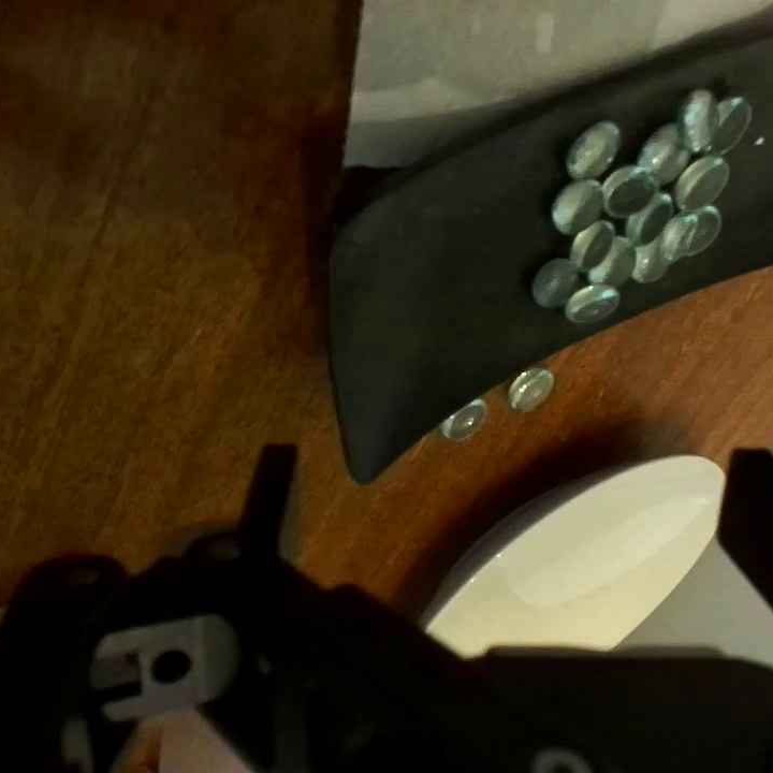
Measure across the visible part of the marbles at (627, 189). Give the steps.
Actual span: about 1.7 cm
Edge pixels: (604, 202), (652, 176)
Span in pixels = sqrt((652 - 604)^2 + (202 - 176)^2) = 55 px
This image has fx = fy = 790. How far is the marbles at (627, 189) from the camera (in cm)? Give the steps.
Distance = focal length * actual span / span in pixels = 790 * 1.7 / 55 = 24.4 cm
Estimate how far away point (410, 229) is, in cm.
21.8
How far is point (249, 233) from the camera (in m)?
0.21
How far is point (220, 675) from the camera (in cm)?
11.6
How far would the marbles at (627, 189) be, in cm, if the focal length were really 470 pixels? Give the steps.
Distance = focal length * actual span / span in pixels = 470 * 1.7 / 55 = 14.5 cm
